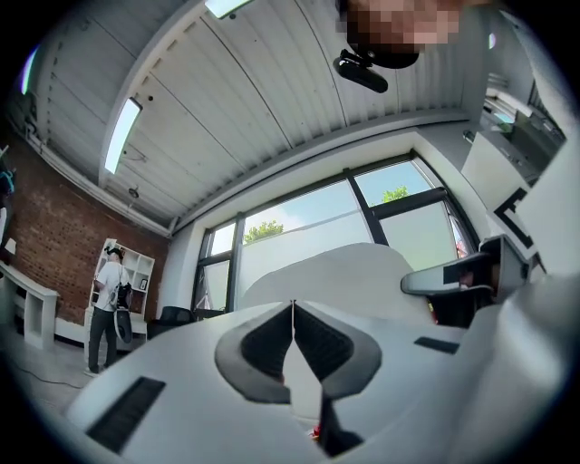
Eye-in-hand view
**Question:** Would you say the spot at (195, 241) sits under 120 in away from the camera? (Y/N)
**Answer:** Y.

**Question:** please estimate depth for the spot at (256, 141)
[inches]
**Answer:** Estimated at 56.3 in.

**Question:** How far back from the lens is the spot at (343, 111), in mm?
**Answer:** Looks like 1158 mm.

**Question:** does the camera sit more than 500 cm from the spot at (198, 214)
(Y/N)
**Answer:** N.

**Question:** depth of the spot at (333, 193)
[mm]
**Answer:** The depth is 1548 mm.

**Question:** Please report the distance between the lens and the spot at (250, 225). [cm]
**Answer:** 197.4 cm, roughly.

